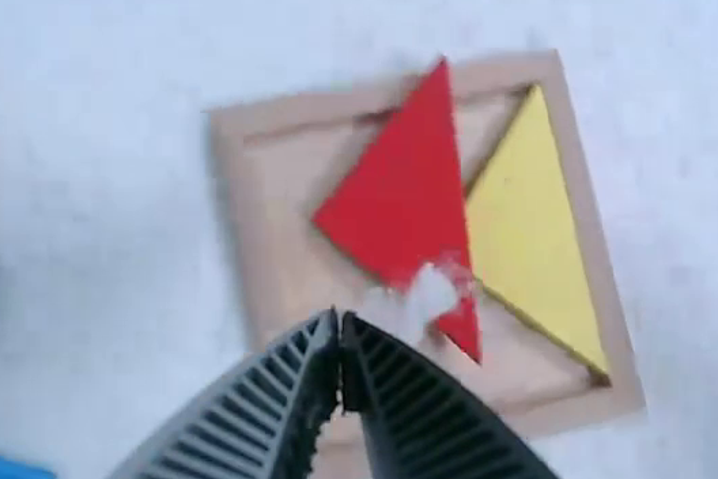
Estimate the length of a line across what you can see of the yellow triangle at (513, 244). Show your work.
True size ≈ 3.7 cm
Edges: (473, 254), (576, 230)
Size in the image = √((576 − 473)² + (254 − 230)²) = 106 px
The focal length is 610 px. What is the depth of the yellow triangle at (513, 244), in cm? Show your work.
Depth = focal length × true size / size in the image = 610 × 3.7 / 106 = 21.3 cm
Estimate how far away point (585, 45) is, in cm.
22.8
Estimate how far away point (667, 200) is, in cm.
22.4
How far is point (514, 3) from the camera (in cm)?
22.7
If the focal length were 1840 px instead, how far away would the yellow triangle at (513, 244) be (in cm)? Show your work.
Depth = focal length × true size / size in the image = 1840 × 3.7 / 106 = 64.2 cm
